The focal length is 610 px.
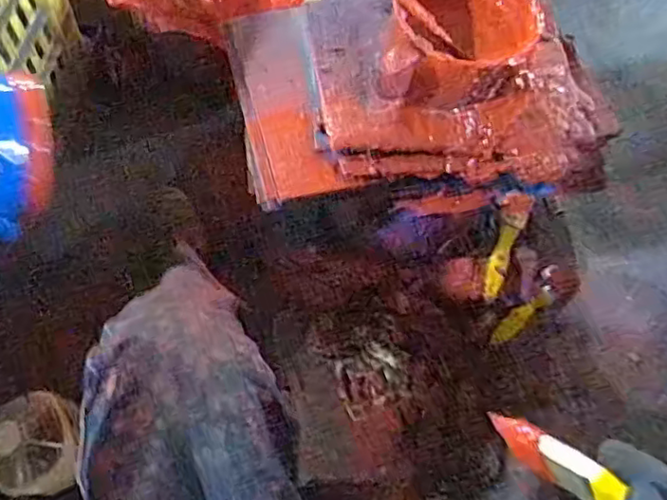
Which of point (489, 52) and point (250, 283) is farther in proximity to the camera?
point (250, 283)

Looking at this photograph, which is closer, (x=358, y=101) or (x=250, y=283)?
(x=358, y=101)

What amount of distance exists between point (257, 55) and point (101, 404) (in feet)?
1.409

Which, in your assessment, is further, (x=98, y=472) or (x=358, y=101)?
(x=358, y=101)

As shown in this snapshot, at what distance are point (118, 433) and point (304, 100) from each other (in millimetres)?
402

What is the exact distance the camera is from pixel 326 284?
34.02 inches

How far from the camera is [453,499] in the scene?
2.750 feet

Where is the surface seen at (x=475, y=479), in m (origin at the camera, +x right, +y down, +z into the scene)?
(0.165, 0.271, 0.842)

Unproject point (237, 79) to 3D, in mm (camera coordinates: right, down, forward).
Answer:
(-112, -198, 680)

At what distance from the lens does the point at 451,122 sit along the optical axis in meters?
0.627

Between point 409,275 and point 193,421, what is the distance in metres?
0.502

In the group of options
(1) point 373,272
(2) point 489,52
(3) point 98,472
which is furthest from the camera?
(1) point 373,272

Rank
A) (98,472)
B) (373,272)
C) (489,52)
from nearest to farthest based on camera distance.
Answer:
(98,472), (489,52), (373,272)

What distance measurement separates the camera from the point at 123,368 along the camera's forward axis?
397 mm

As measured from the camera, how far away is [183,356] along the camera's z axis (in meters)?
0.398

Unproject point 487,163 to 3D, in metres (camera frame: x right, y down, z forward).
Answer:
(0.153, -0.093, 0.649)

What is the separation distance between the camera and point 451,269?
0.862 metres

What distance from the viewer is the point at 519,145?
2.085ft

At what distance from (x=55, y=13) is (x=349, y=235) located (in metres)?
0.487

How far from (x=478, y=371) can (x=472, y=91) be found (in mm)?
409

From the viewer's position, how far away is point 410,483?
2.758 ft

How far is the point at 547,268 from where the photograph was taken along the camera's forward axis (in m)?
0.921

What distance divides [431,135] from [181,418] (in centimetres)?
37.9
